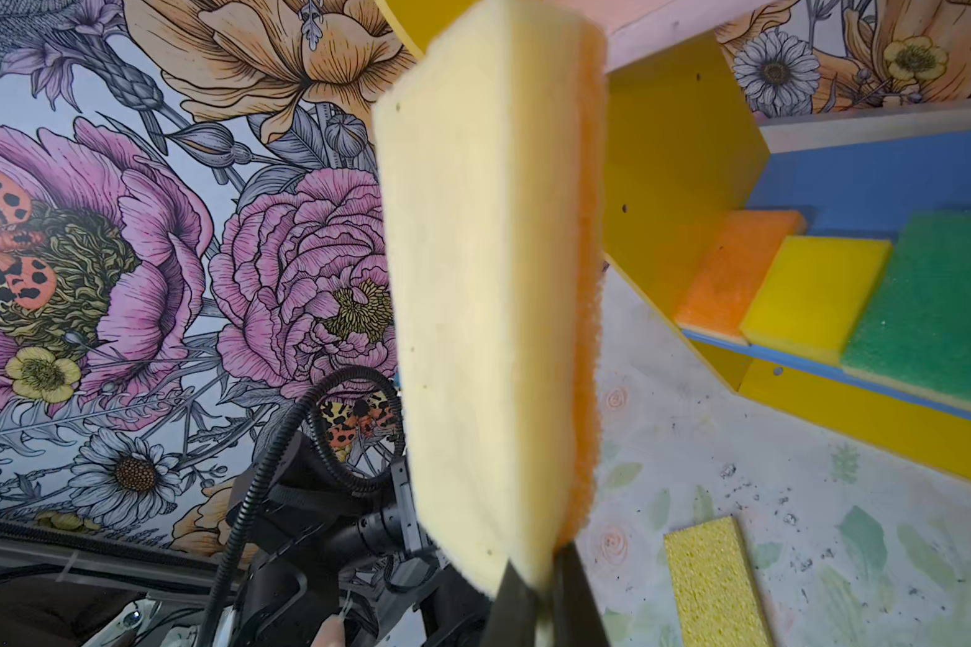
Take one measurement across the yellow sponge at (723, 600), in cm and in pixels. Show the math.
True size ≈ 7.5 cm
Edge pixels: (678, 613), (755, 592)
Size in the image = √((755 − 678)² + (613 − 592)²) = 80 px
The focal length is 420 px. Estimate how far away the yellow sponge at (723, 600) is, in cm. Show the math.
Distance = focal length × true size / size in the image = 420 × 7.5 / 80 = 39.4 cm
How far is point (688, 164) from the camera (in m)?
0.362
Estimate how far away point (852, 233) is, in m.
0.328
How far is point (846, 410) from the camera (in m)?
0.391
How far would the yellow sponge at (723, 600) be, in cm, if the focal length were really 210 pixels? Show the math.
Distance = focal length × true size / size in the image = 210 × 7.5 / 80 = 19.7 cm
